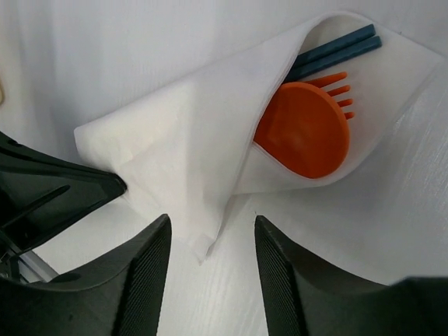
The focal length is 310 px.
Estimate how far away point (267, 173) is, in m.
0.15
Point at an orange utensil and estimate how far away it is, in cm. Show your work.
Pixel: (302, 128)
Endpoints: (296, 83), (314, 178)
Span in the image = √((314 − 296)² + (178 − 83)²) = 97 px
True span ≈ 4.0 cm
Distance = focal length × true span ÷ span in the image = 310 × 4.0 ÷ 97 = 12.8 cm
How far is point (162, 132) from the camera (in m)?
0.18
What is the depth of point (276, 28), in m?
0.14
